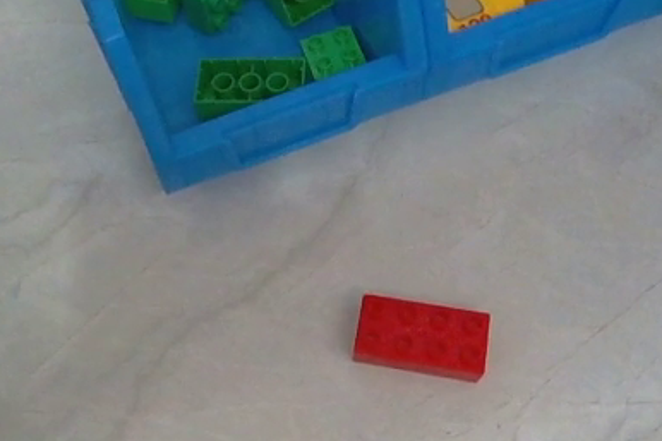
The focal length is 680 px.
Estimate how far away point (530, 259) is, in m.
0.36
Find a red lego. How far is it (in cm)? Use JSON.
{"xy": [429, 338], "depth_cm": 33.5}
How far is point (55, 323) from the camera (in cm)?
38.0
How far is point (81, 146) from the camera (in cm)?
42.2
